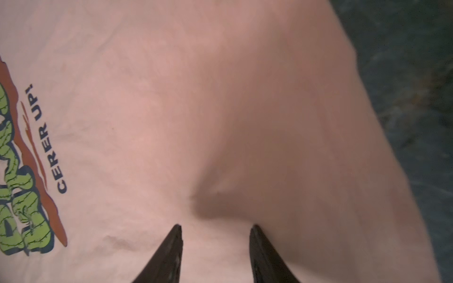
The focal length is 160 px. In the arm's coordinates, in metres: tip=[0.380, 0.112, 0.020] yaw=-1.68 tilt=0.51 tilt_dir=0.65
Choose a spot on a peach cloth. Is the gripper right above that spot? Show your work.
Peach cloth: pixel (210, 118)
Going straight down, the gripper lands at: (221, 222)
Gap right in the image ≈ -0.007 m
Gap up in the image ≈ 0.063 m
Image right, in the arm's axes = (cos(yaw), sin(yaw)) = (cos(-1.68), sin(-1.68)) = (-0.109, -0.994)
Image up, in the arm's axes = (-sin(yaw), cos(yaw)) = (0.994, -0.109)
Move = gap right × image right + gap up × image up = -0.007 × (-0.109, -0.994) + 0.063 × (0.994, -0.109) = (0.063, 0.000) m
New position = tip + move = (0.380, 0.112) + (0.063, 0.000) = (0.443, 0.112) m
Distance to move = √(0.063² + 0.000²) = 0.063 m
Lined up (within 0.02 m)? 0.063 ≥ 0.02, so no
